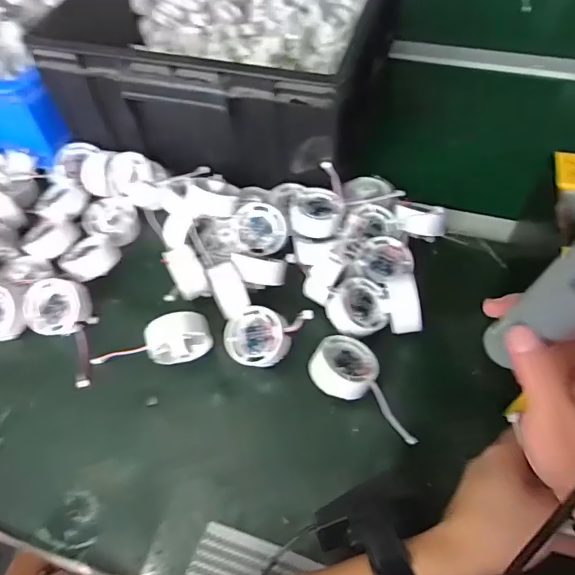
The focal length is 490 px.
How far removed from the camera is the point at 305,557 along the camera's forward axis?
36.8cm

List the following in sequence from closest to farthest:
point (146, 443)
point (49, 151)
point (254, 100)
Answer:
point (146, 443) < point (254, 100) < point (49, 151)

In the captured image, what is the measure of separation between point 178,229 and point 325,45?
0.31 m

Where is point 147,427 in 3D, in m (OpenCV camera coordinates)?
(-0.126, 0.126, 0.445)

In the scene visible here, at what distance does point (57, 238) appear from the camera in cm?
54.1

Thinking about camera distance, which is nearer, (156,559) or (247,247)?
(156,559)

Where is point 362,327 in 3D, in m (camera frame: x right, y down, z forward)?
(0.070, 0.038, 0.462)

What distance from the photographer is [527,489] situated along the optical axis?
0.30 m

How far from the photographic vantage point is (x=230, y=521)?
39.8 centimetres

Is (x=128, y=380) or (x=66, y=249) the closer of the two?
(x=128, y=380)

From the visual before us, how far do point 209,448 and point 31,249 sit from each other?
0.30 meters

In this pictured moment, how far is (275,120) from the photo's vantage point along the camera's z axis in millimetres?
494

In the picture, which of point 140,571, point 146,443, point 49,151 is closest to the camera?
point 140,571

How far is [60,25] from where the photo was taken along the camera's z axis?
22.55 inches

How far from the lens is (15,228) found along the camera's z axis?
56.1 centimetres

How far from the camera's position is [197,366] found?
0.47 meters

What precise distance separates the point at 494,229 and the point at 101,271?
1.365 ft

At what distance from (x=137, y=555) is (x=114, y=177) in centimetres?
39.3

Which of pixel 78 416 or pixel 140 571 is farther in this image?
pixel 78 416

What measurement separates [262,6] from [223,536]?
686mm

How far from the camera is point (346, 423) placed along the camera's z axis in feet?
1.43

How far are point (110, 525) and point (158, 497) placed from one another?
0.136 feet

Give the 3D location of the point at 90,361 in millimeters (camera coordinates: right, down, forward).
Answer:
(-191, 71, 477)
